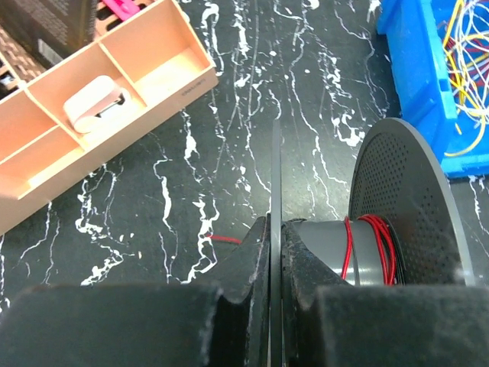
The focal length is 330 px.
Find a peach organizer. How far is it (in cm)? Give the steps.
Position in the image: (28, 156)
Endpoints: (38, 77), (98, 166)
Size in pixels = √((98 - 38)² + (166 - 77)²) = 107 px
Actual size ≈ 10.6 cm
Distance from the camera = focal length × actual size / size in pixels = 330 × 10.6 / 107 = 32.7 cm
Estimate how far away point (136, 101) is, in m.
0.365
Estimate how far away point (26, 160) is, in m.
0.336
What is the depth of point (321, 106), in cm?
39.9
